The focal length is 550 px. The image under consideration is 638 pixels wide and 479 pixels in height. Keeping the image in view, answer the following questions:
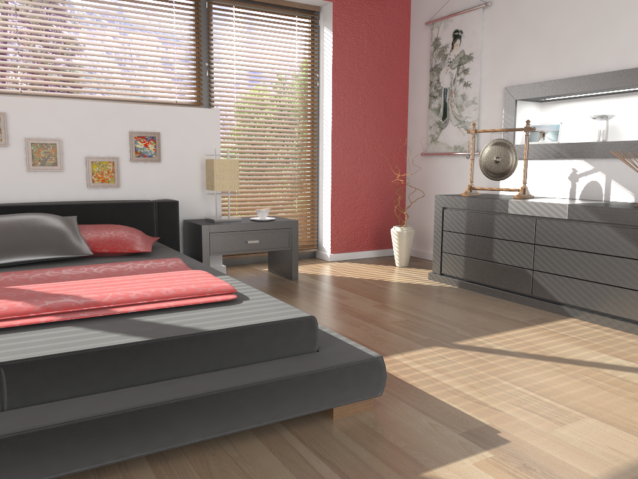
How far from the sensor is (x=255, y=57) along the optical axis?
4.33 metres

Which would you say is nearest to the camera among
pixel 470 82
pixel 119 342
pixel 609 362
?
pixel 119 342

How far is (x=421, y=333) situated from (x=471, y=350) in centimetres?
31

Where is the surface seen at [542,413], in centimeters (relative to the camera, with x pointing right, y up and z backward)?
(74, -57, -183)

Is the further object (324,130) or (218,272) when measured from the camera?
(324,130)

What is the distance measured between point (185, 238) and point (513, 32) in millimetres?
2717

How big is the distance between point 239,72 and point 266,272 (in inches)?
61.5

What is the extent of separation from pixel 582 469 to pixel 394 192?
3.63 metres

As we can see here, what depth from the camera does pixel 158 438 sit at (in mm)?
1450

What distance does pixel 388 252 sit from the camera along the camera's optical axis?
4.98 meters

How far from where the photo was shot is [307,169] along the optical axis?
15.4ft

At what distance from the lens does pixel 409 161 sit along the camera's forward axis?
495cm

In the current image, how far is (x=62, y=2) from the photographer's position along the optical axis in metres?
3.62

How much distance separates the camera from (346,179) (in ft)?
15.4

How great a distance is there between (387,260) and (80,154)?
2545 mm

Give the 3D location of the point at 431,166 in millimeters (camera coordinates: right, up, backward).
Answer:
(959, 624, -4711)

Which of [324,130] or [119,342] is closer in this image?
[119,342]

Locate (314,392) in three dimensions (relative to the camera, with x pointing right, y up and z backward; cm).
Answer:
(-1, -47, -168)

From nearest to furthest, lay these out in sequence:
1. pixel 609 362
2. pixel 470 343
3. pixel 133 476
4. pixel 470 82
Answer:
pixel 133 476 → pixel 609 362 → pixel 470 343 → pixel 470 82

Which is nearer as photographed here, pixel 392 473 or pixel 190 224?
pixel 392 473

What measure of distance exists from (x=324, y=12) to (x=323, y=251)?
6.49 ft

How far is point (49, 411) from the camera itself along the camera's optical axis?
1391mm

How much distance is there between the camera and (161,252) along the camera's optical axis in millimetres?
3151
